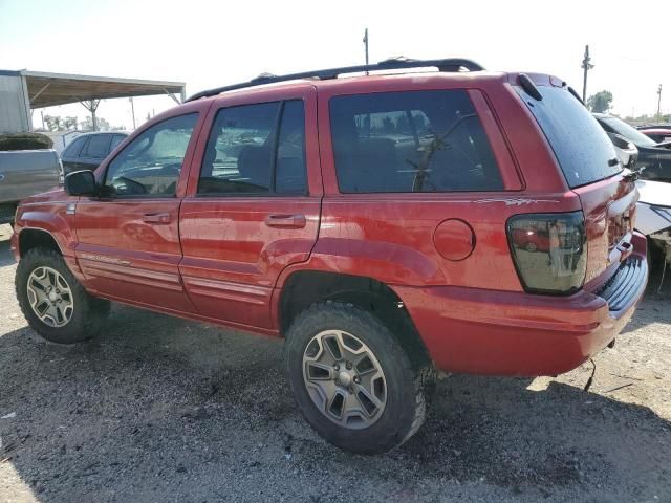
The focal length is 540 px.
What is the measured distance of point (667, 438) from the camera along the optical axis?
2.84 m

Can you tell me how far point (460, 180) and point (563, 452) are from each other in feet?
5.00

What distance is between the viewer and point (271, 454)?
2.85 m

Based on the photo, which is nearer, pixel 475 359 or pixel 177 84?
pixel 475 359

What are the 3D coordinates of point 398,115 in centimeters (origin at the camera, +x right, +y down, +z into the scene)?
(31, -66, 261)

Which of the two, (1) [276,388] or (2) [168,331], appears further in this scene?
(2) [168,331]

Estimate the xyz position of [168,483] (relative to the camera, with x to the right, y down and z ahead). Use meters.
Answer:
(-0.82, 1.13, 2.63)

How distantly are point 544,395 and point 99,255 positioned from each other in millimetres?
3139

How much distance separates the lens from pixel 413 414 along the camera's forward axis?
102 inches

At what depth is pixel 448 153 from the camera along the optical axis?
2.45 m

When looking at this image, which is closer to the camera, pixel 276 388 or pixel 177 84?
pixel 276 388

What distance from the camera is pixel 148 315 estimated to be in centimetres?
509

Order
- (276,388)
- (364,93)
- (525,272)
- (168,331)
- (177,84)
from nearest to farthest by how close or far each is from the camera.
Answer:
(525,272) < (364,93) < (276,388) < (168,331) < (177,84)

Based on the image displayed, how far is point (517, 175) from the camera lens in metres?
2.26

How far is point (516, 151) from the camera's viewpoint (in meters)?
2.28

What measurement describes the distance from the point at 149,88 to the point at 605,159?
2666 cm

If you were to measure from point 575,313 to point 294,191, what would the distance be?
1.48 metres

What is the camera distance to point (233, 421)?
3172 millimetres

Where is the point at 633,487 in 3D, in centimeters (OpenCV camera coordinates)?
(137, 109, 248)

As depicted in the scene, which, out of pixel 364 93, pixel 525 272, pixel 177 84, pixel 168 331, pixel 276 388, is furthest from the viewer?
pixel 177 84

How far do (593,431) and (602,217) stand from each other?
1.24m

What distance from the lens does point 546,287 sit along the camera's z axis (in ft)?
7.32

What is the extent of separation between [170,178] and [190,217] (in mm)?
371
